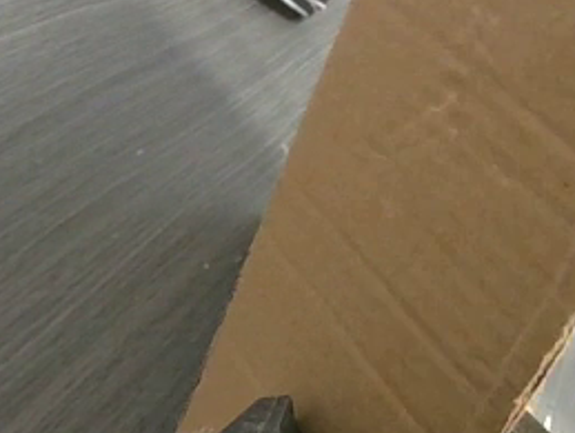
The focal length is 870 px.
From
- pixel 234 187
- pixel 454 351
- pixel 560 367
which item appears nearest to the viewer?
pixel 454 351

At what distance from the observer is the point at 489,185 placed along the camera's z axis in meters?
0.120

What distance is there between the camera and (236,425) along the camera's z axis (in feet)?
0.427

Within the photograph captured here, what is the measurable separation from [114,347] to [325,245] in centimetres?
20.5

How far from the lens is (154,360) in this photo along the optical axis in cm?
34.6

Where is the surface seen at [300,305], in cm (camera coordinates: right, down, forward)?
(0.3, 1.6, 15.3)

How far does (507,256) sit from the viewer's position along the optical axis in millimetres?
117

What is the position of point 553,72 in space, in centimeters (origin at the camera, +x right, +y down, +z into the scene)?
(3.5, -1.9, 11.3)

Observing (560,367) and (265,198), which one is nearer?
(265,198)

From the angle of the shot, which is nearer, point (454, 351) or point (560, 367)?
point (454, 351)

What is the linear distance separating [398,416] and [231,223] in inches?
11.47

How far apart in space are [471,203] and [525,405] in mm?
30

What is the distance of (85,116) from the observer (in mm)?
386

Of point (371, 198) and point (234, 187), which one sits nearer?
point (371, 198)

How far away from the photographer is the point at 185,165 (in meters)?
0.415

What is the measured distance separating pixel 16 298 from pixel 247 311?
0.175 metres

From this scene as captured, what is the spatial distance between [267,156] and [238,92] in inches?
1.52

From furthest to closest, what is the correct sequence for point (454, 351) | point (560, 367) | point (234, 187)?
1. point (560, 367)
2. point (234, 187)
3. point (454, 351)

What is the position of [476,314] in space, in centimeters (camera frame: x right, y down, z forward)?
(2.7, 1.4, 12.1)

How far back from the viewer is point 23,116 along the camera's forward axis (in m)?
0.362

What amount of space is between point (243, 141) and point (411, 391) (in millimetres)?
336

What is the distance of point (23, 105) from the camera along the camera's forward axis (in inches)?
14.35

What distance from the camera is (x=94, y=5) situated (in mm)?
425
